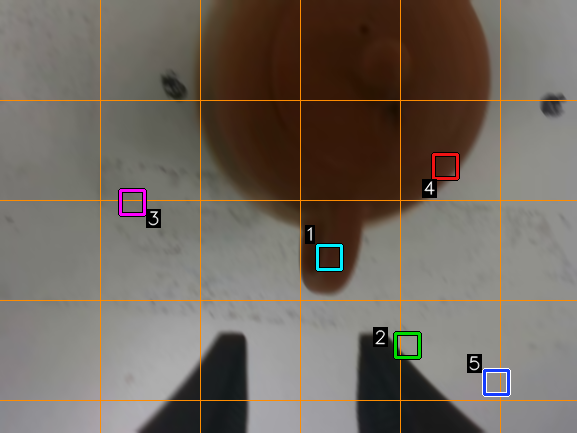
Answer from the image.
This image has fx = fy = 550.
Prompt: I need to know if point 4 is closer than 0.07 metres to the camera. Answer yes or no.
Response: no

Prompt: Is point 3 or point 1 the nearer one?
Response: point 1

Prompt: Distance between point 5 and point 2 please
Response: 0.043 metres

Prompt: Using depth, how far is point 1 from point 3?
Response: 0.089 metres

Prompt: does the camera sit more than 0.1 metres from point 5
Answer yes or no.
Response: yes

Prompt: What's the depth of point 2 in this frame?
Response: 0.232 metres

